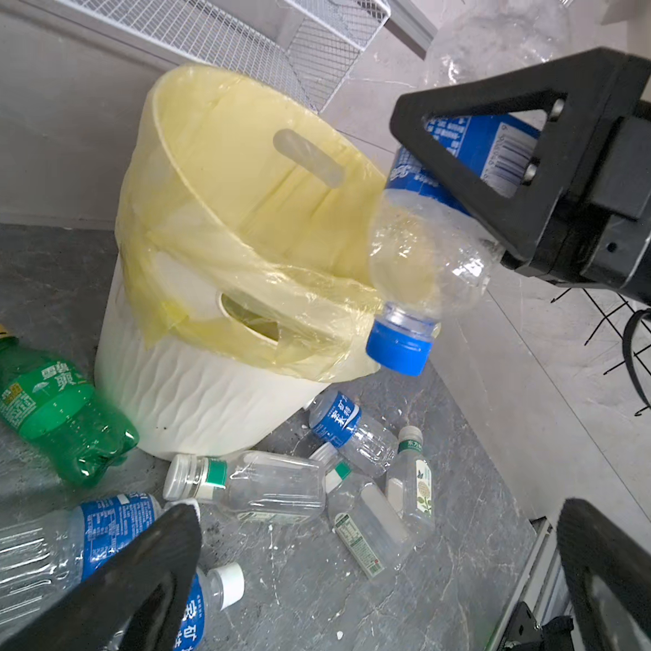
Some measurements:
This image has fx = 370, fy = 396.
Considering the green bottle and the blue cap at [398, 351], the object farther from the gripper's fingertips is the green bottle.
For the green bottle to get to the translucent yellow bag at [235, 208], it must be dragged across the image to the right.
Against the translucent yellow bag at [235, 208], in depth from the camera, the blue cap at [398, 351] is closer.
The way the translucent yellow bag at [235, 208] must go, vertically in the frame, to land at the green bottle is down.
